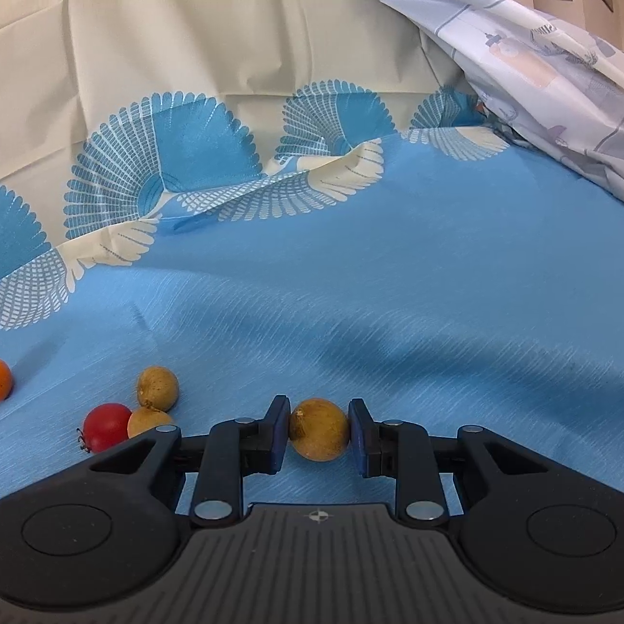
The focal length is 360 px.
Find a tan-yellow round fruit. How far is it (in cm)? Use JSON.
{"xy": [319, 436], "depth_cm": 12.1}
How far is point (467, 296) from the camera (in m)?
0.225
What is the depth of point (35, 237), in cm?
32.0
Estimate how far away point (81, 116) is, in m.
0.304
